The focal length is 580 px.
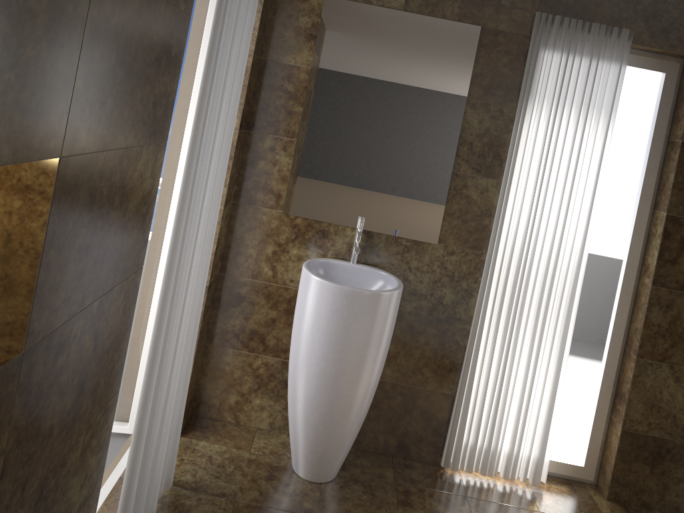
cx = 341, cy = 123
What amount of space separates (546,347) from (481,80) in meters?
1.33

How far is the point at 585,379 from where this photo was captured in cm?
439

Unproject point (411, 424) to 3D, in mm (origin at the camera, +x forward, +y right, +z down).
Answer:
(2823, 341, 1471)

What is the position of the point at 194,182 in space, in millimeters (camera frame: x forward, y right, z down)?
(1793, -457, 181)

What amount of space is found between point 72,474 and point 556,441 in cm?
290

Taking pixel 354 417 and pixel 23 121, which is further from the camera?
pixel 354 417

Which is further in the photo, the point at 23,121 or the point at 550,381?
the point at 550,381

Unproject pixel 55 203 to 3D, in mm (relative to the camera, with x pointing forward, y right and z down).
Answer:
(1044, -518, 144)

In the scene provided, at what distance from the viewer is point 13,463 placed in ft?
3.53

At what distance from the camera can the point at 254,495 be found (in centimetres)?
236

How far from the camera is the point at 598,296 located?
536 centimetres

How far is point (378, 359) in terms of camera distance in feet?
8.07

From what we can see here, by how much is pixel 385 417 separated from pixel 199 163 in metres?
1.76

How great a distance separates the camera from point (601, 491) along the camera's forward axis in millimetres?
2869

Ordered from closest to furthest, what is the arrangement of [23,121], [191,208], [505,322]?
1. [23,121]
2. [191,208]
3. [505,322]

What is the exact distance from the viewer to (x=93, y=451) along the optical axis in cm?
151

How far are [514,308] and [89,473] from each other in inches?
76.8

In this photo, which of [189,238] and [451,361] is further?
[451,361]

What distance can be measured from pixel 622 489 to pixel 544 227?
52.8 inches

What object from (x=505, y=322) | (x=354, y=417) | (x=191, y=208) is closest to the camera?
(x=191, y=208)

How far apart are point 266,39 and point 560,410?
3056 millimetres

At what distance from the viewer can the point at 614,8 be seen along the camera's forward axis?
277 centimetres

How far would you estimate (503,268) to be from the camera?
2.79 metres
